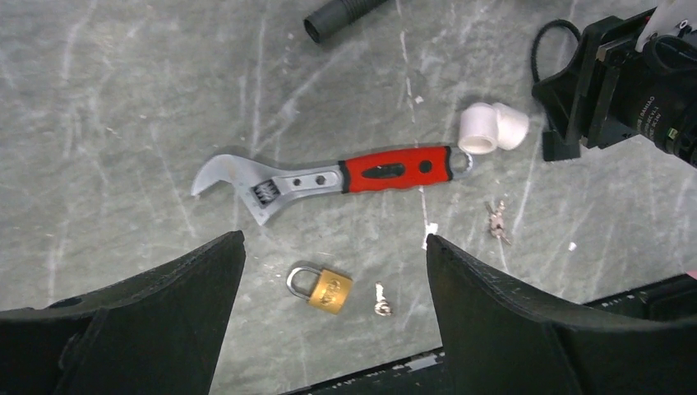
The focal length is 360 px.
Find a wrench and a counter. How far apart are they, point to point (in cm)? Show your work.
Wrench: pixel (328, 177), depth ≈ 31.2 cm
Counter: pixel (107, 106), depth ≈ 27.6 cm
Offset across the image ≈ 18.0 cm
Depth offset = 31.2 - 27.6 = 3.6 cm
Straight-line distance = √(offset across the image² + depth offset²) = √(18.0² + 3.6²) = 18.4 cm
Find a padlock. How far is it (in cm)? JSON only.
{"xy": [321, 290], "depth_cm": 32.5}
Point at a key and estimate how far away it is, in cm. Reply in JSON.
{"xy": [381, 299], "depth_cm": 35.1}
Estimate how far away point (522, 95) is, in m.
0.356
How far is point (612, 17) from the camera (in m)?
0.238
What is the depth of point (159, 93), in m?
0.283
